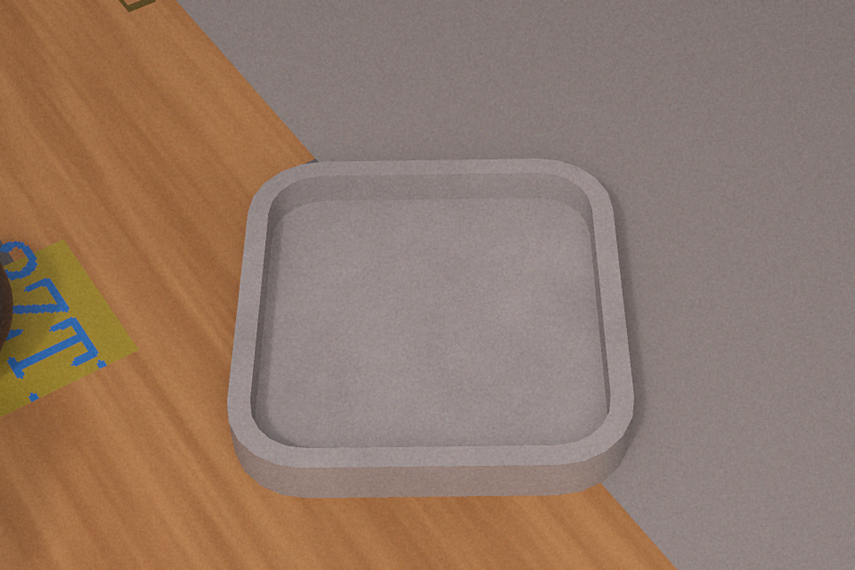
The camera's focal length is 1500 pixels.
point (722, 348) z distance from camera: 38.2 centimeters
the tray at (430, 331) camera depth: 38.3 centimeters
estimated depth of point (733, 36): 46.2 centimeters
point (557, 487) z-depth: 35.1 centimeters
depth to point (444, 292): 39.2 centimeters
point (616, 462) z-depth: 35.6 centimeters
the tray at (430, 331) to point (557, 487) straight line: 5.6 centimeters
